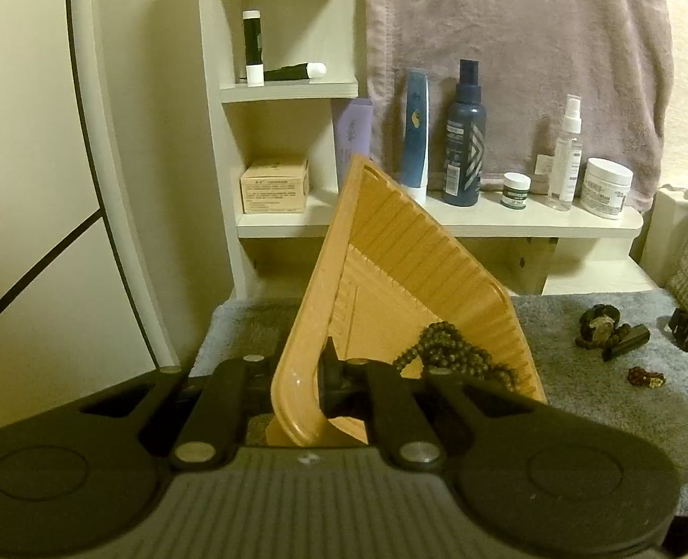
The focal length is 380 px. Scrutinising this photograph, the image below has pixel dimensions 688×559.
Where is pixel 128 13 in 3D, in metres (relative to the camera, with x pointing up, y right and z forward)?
(0.300, -0.239, 0.302)

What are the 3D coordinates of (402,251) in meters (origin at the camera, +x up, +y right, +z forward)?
(0.024, 0.052, 0.335)

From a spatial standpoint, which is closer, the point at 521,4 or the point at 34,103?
the point at 34,103

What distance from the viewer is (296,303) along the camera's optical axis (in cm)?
41.0

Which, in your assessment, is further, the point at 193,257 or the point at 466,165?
the point at 193,257

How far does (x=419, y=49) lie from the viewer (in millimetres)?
336

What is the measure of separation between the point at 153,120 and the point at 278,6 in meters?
0.198

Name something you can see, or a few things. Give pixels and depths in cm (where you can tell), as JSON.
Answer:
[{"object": "watch", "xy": [601, 327], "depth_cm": 33.2}, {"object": "hanging mauve towel", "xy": [513, 38], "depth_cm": 32.4}, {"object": "grey cloth-covered desk", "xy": [626, 402]}, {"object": "dark beaded necklace", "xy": [447, 351]}, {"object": "orange plastic tray", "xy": [400, 279], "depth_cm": 35.1}]

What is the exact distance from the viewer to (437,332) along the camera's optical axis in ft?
1.086

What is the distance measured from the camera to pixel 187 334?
22.23 inches

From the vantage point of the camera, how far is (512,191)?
385 millimetres

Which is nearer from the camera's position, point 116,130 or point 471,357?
point 471,357

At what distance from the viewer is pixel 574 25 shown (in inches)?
12.08

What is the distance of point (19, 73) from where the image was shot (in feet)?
0.694

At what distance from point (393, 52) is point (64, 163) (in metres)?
0.363

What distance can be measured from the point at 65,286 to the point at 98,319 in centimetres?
7.4

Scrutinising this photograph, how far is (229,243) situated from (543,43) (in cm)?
41.1

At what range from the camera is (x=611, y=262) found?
0.491m
